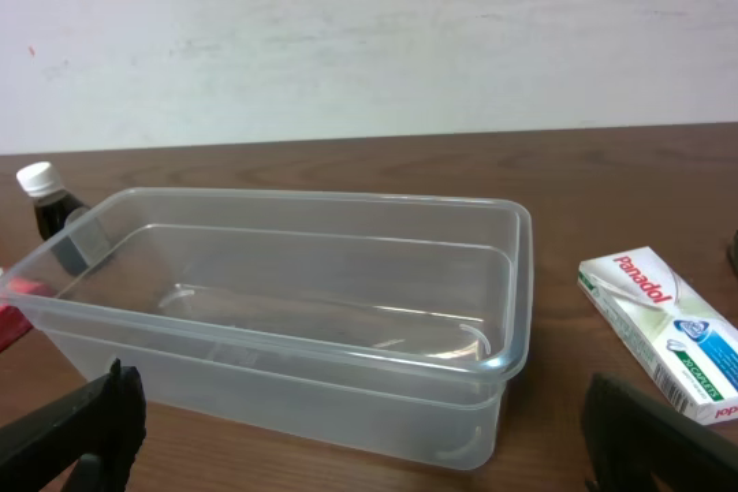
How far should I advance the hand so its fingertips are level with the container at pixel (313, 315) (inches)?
8.8 inches.
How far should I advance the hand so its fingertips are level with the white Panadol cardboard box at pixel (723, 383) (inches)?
4.2 inches.
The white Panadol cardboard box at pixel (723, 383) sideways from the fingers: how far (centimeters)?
18.7 centimeters to the right.
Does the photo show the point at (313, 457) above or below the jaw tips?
Below.
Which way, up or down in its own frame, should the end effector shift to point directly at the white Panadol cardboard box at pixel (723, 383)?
Down.
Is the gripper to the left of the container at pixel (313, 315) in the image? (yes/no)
No.
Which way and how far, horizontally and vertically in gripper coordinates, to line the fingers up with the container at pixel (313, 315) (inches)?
1.6 inches to the left, 4.9 inches down.
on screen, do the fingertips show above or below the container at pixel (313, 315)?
Below.
